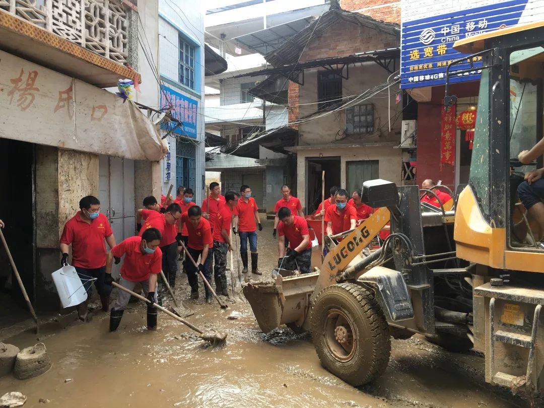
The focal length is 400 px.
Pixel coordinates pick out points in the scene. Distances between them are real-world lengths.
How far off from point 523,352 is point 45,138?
555 cm

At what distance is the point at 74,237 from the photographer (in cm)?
521

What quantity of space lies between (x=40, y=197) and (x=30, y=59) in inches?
72.7

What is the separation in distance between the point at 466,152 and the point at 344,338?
30.2ft

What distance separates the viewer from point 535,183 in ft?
8.72

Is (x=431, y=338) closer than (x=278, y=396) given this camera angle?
No

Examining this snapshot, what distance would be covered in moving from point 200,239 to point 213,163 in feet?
62.3

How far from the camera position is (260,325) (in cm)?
465

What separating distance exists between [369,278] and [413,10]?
26.9 feet

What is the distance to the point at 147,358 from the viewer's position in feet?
13.8

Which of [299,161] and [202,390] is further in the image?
[299,161]

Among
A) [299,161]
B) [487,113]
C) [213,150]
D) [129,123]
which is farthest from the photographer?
[213,150]

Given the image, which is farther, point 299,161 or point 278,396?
point 299,161

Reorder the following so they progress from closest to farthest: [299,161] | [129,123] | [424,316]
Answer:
[424,316] < [129,123] < [299,161]

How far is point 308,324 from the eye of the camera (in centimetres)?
464

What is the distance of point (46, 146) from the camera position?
549cm

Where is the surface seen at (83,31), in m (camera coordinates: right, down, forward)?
(-2.51, -2.30, 5.28)

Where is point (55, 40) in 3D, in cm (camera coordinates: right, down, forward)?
(-259, -195, 474)

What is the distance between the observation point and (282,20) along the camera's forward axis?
2189 cm

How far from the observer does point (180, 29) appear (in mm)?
12367

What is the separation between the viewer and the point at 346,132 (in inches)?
569

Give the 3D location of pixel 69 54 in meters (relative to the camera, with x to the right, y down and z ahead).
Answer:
(-2.55, -1.88, 4.99)

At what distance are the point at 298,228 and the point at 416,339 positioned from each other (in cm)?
232
